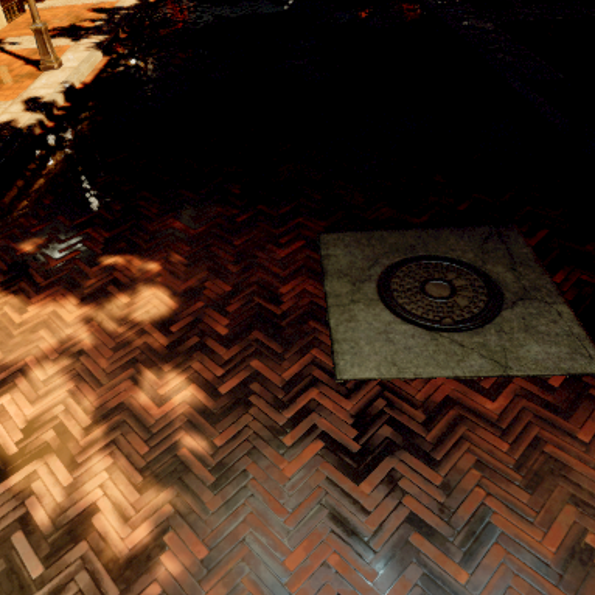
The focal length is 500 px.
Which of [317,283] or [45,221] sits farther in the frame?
[45,221]

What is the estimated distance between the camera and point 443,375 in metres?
4.01

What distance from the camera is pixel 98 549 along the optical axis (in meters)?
2.97

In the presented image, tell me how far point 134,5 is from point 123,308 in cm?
1374

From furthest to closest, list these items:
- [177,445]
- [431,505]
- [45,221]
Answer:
[45,221], [177,445], [431,505]

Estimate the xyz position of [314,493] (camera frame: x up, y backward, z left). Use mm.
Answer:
(-1284, -3272, -98)

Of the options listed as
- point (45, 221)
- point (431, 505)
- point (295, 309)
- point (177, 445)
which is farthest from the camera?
point (45, 221)

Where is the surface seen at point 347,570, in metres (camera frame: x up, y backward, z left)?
(-1.59, -2.92, -0.27)

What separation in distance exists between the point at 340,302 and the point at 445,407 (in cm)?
134

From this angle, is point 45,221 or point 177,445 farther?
point 45,221

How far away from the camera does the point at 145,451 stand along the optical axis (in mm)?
3483

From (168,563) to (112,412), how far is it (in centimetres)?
127

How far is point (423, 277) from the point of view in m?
4.91

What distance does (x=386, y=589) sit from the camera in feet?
9.37

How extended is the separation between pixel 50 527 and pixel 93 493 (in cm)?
33

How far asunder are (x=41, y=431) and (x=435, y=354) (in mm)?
3161

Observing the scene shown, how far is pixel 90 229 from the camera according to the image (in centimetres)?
569

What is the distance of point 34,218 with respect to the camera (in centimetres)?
592

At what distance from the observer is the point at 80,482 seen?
3.30 metres

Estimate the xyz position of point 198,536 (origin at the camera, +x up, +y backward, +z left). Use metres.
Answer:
(-1.50, -3.05, 0.63)

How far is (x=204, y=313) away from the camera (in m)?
4.58

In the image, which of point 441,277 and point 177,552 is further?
point 441,277

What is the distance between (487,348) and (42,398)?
363cm
